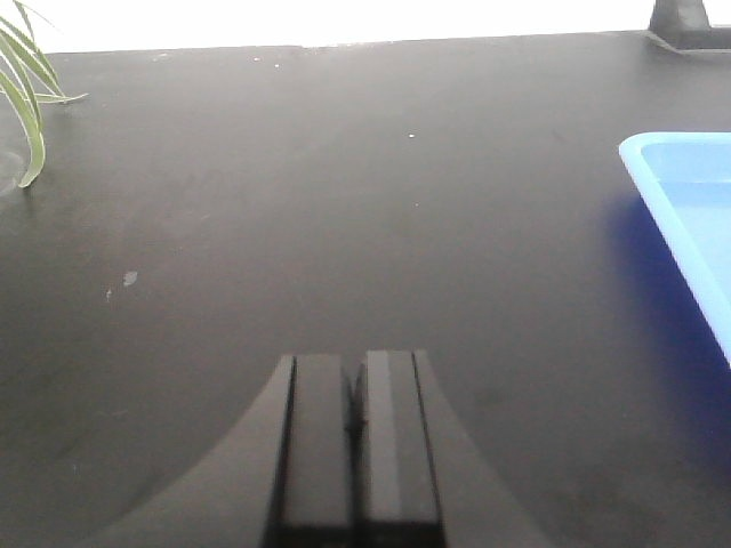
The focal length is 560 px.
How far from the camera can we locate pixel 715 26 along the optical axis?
0.65 meters

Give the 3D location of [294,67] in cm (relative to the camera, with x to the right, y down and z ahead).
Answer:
(-7.2, -21.7, 67.4)

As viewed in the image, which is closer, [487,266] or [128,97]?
[487,266]

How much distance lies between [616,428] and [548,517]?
0.06m

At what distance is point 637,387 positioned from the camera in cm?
27.1

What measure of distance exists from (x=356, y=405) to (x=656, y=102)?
0.55 m

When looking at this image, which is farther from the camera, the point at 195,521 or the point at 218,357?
the point at 218,357

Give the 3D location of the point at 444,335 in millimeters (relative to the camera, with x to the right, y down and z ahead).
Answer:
(49, 46, 305)

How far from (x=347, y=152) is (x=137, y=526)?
44.0 cm

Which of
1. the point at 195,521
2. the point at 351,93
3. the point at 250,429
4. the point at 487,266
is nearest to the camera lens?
the point at 195,521

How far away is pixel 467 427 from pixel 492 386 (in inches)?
1.11

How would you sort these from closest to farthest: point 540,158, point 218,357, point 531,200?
point 218,357
point 531,200
point 540,158

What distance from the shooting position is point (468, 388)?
0.28 metres

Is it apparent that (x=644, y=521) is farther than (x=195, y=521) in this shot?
Yes

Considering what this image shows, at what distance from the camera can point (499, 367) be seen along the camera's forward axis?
285 millimetres

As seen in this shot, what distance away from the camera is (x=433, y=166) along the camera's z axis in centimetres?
46.2

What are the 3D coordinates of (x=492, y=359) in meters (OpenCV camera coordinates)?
(0.071, 0.056, 0.290)

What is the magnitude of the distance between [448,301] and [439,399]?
0.23 meters

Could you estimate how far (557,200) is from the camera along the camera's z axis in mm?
409

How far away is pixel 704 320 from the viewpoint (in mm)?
306

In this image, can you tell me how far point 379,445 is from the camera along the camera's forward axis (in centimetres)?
8.6

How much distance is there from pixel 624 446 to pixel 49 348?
0.960ft

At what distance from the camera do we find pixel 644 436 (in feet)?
0.82
